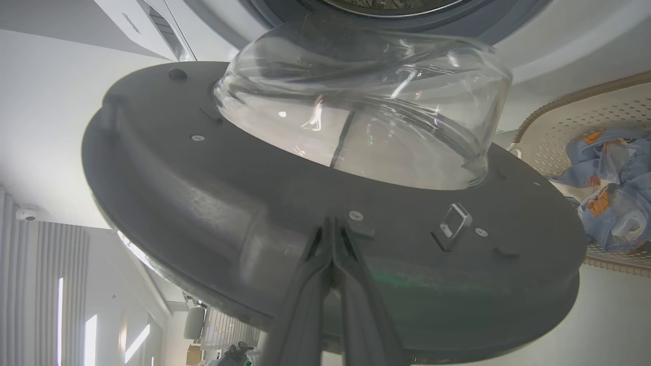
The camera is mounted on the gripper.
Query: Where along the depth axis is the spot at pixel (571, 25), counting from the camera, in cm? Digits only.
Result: 24.3
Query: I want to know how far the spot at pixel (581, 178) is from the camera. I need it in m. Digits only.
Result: 0.386
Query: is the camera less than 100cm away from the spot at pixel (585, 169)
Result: Yes
